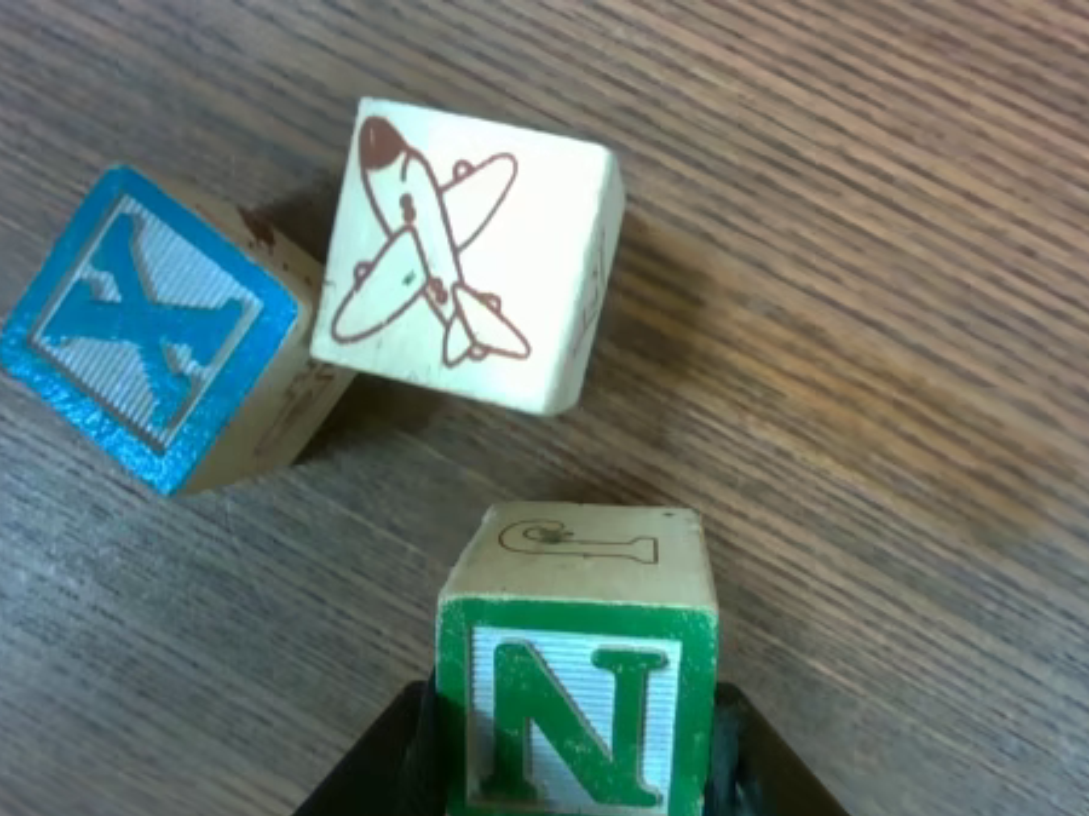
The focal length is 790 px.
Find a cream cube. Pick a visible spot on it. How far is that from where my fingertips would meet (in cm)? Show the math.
Where the fingertips would meet: at (573, 722), depth: about 9.5 cm
Cream cube: at (482, 204), depth: about 8.6 cm
Forward = object depth - fingertip depth = 8.6 - 9.5 = -0.9 cm
Right of the fingertips: about -1.0 cm
Down from the fingertips: about -6.0 cm
Distance = sqrt(forward^2 + right^2 + down^2) = sqrt((-0.9)^2 + (-1.0)^2 + (-6.0)^2) = 6.1 cm
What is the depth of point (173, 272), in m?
0.091
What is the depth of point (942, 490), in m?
0.113
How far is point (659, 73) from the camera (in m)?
0.113
